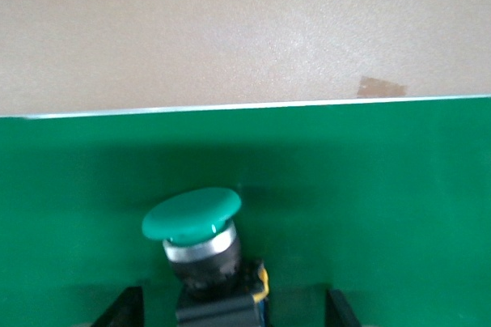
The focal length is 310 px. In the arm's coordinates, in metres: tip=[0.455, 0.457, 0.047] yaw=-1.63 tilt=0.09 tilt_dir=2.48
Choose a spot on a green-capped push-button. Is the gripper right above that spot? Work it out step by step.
Green-capped push-button: pixel (209, 287)
Going straight down, the gripper lands at: (237, 297)
Gap right in the picture ≈ -0.008 m
Gap up in the picture ≈ 0.023 m
Picture right, in the arm's axes = (cos(yaw), sin(yaw)) = (cos(-1.63), sin(-1.63)) = (-0.059, -0.998)
Picture up, in the arm's axes = (-sin(yaw), cos(yaw)) = (0.998, -0.059)
Move = gap right · picture right + gap up · picture up = -0.008 · (-0.059, -0.998) + 0.023 · (0.998, -0.059) = (0.023, 0.007) m
New position = tip + move = (0.455, 0.457) + (0.023, 0.007) = (0.478, 0.464) m
Length of the move = √(0.023² + 0.007²) = 0.024 m
Lined up (within 0.02 m)? 0.024 ≥ 0.02, so no
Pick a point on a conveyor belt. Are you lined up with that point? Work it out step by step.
Conveyor belt: pixel (400, 199)
Going straight down, the gripper lands at: (237, 297)
Gap right in the picture ≈ 0.073 m
Gap up in the picture ≈ 0.057 m
Picture right, in the arm's axes = (cos(yaw), sin(yaw)) = (cos(-1.63), sin(-1.63)) = (-0.059, -0.998)
Picture up, in the arm's axes = (-sin(yaw), cos(yaw)) = (0.998, -0.059)
Move = gap right · picture right + gap up · picture up = 0.073 · (-0.059, -0.998) + 0.057 · (0.998, -0.059) = (0.053, -0.076) m
New position = tip + move = (0.455, 0.457) + (0.053, -0.076) = (0.508, 0.381) m
Length of the move = √(0.053² + (-0.076)²) = 0.093 m
Lined up (within 0.02 m)? 0.093 ≥ 0.02, so no
